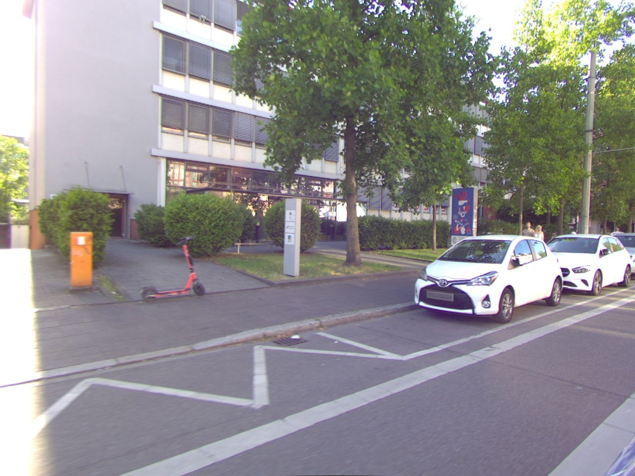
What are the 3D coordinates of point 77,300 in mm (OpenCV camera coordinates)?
(-4599, 1155, 7848)

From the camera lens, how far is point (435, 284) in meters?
7.11

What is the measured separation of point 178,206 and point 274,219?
13.4ft

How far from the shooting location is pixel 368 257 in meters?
16.9

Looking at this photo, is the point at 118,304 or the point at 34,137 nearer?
the point at 118,304

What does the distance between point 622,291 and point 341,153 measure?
8839mm

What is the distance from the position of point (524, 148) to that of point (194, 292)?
53.4ft

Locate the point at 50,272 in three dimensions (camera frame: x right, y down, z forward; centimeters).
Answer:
(-710, 88, 1090)

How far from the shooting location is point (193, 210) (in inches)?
512

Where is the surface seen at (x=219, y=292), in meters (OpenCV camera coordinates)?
(-2.12, 1.15, 8.72)

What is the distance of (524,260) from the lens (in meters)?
7.07

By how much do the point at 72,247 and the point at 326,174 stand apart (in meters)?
22.1

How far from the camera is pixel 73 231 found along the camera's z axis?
10134mm

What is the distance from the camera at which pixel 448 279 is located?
6.90 meters

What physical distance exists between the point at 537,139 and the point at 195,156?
1795 centimetres

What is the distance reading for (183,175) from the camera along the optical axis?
23.2m

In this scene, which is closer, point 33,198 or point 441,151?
point 441,151

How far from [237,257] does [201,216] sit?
6.74ft

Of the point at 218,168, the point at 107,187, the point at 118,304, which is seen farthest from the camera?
the point at 218,168

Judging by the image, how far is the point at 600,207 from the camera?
28.2 meters

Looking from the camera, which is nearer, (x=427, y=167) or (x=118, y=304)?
(x=118, y=304)

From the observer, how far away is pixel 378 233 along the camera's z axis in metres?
19.1

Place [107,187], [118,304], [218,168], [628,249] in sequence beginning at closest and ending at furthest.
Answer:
[118,304], [628,249], [107,187], [218,168]
